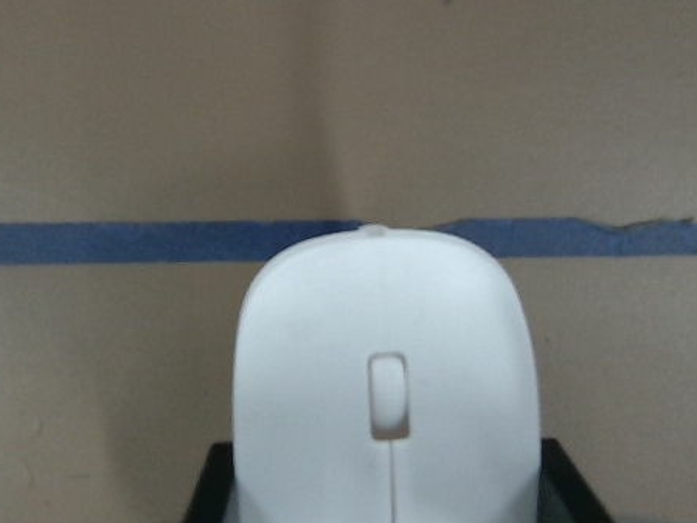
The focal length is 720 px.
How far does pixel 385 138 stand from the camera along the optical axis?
0.169 m

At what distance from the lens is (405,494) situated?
0.137 meters

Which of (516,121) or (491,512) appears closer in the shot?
(491,512)

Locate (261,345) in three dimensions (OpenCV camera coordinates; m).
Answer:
(-0.016, 0.015, 0.132)

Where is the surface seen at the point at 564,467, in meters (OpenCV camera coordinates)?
(0.041, 0.039, 0.142)

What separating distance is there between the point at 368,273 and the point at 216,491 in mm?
49

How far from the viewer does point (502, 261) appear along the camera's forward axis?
182 millimetres

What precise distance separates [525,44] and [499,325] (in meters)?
0.070

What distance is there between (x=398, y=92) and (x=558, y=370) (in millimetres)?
84

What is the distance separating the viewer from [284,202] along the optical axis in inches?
6.74

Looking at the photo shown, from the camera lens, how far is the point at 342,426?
0.440ft

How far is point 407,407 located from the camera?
5.31 inches

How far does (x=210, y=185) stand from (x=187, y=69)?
0.089ft

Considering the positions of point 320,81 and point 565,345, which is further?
point 565,345

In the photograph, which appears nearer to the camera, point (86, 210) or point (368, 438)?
point (368, 438)

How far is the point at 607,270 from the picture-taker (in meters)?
0.185

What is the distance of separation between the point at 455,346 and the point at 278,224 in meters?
0.058

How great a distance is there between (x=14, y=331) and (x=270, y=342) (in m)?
0.077

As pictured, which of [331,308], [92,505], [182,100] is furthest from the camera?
[92,505]

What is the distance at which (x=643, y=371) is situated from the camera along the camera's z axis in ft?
0.639

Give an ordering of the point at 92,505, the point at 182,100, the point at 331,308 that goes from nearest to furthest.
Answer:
the point at 331,308 < the point at 182,100 < the point at 92,505

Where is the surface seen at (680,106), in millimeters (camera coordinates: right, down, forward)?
(80, -38, 175)

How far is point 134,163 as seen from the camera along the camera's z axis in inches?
6.48
